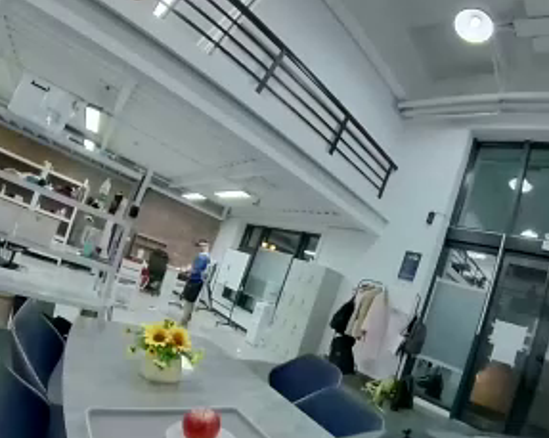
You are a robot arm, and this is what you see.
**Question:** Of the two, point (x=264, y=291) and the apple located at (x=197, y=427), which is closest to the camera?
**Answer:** apple located at (x=197, y=427)

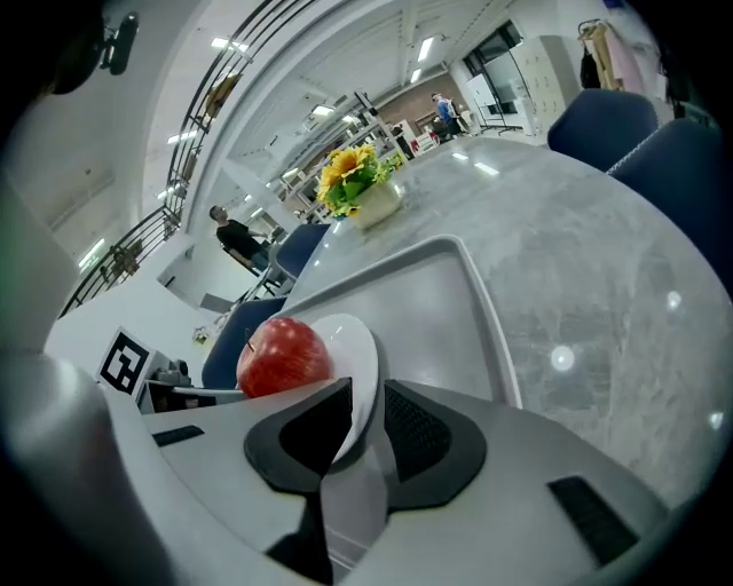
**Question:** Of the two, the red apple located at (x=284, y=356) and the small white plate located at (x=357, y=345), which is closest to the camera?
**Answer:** red apple

